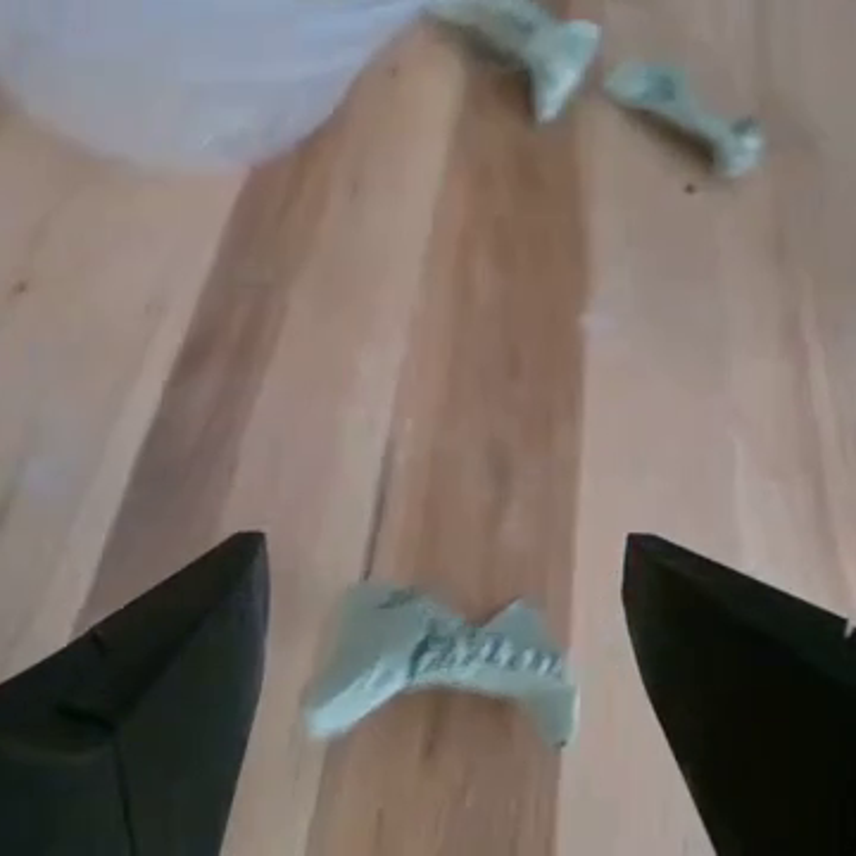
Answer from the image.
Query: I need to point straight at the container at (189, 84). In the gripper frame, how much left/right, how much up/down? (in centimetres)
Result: In the gripper's own frame, pointing the fingers straight at the container at (189, 84) calls for a shift of 5 centimetres left and 7 centimetres up.
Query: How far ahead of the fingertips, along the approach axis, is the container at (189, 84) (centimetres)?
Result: In the pointing direction, the distance still to close between the jaws and the container at (189, 84) is 7 centimetres.
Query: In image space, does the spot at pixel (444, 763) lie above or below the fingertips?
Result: The spot at pixel (444, 763) appears below the fingertips in the picture.
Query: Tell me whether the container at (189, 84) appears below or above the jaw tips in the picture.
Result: In the picture, the container at (189, 84) is above the jaw tips.
